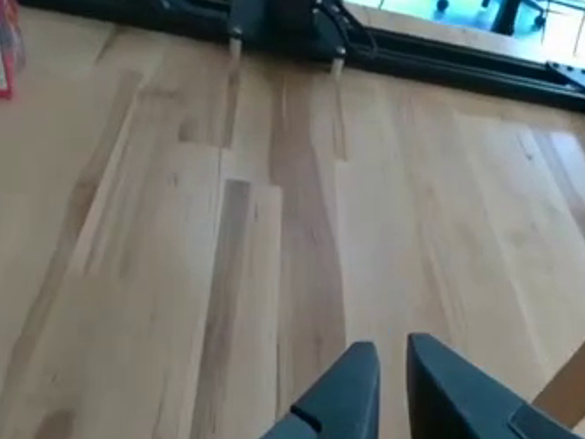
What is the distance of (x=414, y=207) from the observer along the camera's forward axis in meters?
0.472

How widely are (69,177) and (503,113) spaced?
44.9cm

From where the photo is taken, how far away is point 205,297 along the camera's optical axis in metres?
0.365

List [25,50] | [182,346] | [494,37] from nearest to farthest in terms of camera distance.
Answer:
[182,346], [25,50], [494,37]

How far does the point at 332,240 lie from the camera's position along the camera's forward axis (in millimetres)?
424

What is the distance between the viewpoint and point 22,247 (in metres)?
0.370

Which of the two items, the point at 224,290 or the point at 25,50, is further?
the point at 25,50

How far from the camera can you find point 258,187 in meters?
0.453

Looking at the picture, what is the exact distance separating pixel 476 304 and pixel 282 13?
0.371 metres

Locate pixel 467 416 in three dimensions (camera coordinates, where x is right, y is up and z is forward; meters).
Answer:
(0.022, -0.024, 0.068)

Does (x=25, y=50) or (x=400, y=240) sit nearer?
(x=400, y=240)

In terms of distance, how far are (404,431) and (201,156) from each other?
268mm

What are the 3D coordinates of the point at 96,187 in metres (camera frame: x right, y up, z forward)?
(-0.138, 0.022, 0.421)

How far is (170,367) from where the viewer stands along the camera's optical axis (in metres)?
0.323

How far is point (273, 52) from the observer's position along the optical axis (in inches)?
24.38

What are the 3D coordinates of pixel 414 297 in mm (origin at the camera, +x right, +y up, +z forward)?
(87, -55, 396)

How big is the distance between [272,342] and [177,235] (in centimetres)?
10.7

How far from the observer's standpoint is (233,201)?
436 millimetres

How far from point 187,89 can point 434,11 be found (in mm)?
2972

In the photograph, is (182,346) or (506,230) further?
(506,230)

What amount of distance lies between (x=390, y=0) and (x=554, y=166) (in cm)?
287.0

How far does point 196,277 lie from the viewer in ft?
1.232

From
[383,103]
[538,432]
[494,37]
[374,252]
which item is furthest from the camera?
[494,37]
